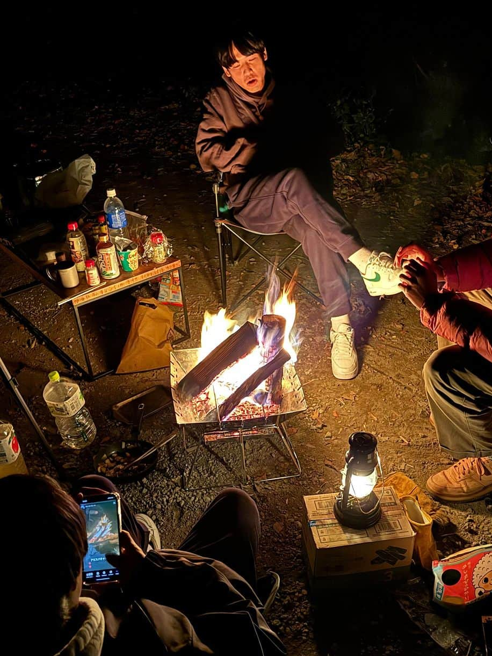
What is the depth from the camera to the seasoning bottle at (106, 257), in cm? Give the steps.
Edge pixels: (101, 234), (112, 280)
Real size across the line of sight ≈ 29.7 cm
Apparent size = √((112 − 101)² + (280 − 234)²) = 47 px
Focal length ≈ 600 px
Distance = focal length × real size / apparent size = 600 × 29.7 / 47 = 379.1 cm
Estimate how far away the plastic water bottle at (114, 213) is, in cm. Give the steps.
Edge pixels: (111, 188), (119, 236)
Real size across the line of sight ≈ 31.9 cm
Apparent size = √((119 − 111)² + (236 − 188)²) = 49 px
Distance = focal length × real size / apparent size = 600 × 31.9 / 49 = 390.6 cm
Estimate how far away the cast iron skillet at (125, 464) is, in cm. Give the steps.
Edge pixels: (94, 460), (157, 460)
Real size across the line of sight ≈ 37.8 cm
Apparent size = 157 − 94 = 63 px
Distance = focal length × real size / apparent size = 600 × 37.8 / 63 = 360.0 cm
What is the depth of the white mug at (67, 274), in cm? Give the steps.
Edge pixels: (61, 255), (72, 289)
Real size across the line of sight ≈ 22.0 cm
Apparent size = √((72 − 61)² + (289 − 255)²) = 36 px
Distance = focal length × real size / apparent size = 600 × 22.0 / 36 = 366.7 cm
